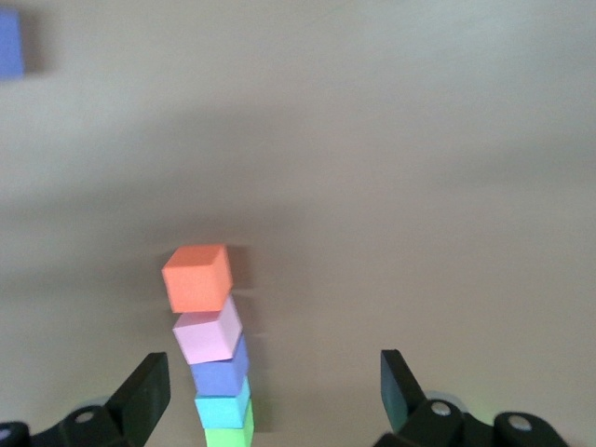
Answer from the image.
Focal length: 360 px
Q1. Teleop here, how wide is the orange block seen at (x=197, y=277) so I can set the jaws in cm?
A1. Something like 8.5 centimeters.

